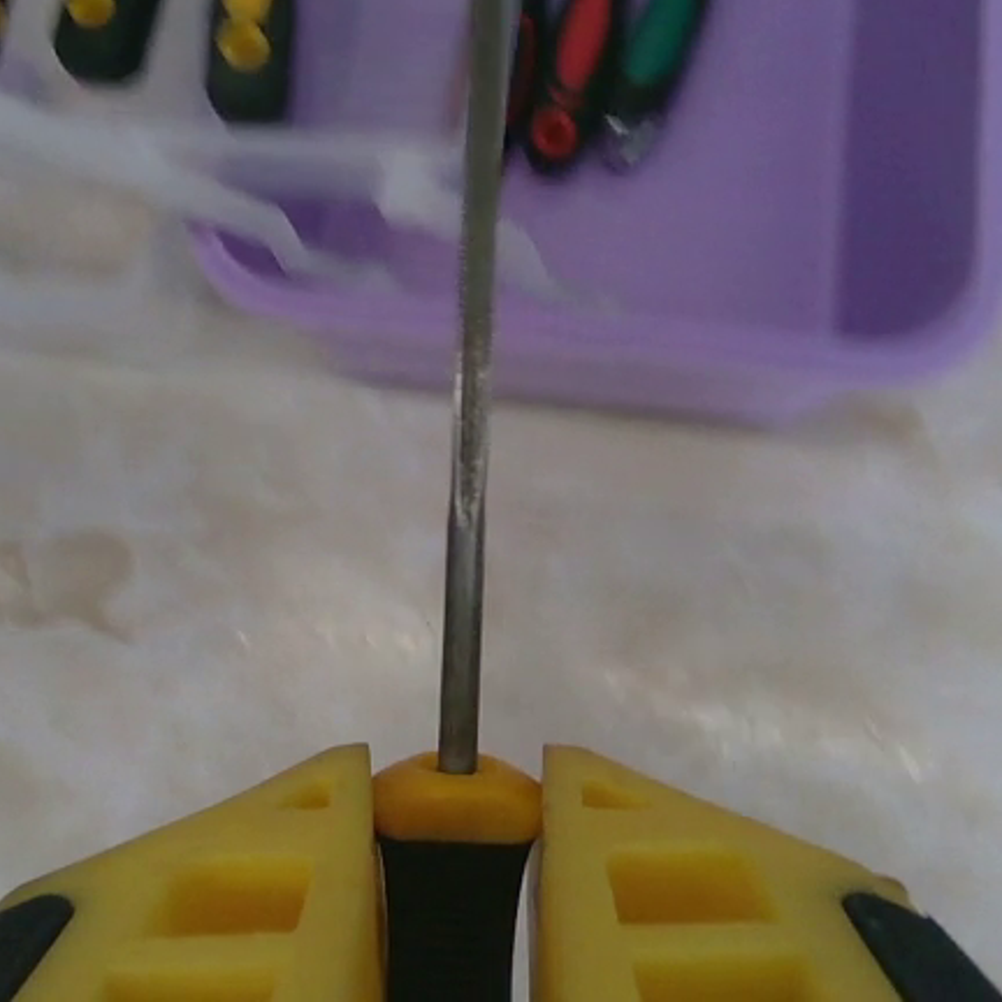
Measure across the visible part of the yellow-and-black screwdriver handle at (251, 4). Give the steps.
True size: about 1.5 cm
Endpoints: (211, 2), (294, 7)
Apparent size = sqrt((294 - 211)^2 + (7 - 2)^2) = 83 px
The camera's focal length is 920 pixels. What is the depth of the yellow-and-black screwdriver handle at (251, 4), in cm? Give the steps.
Depth = focal length * true size / apparent size = 920 * 1.5 / 83 = 16.6 cm
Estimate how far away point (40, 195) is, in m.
0.259
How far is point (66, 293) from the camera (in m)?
0.253
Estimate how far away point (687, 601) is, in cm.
22.7
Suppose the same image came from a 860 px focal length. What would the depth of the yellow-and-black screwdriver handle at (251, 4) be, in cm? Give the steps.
Depth = focal length * true size / apparent size = 860 * 1.5 / 83 = 15.5 cm
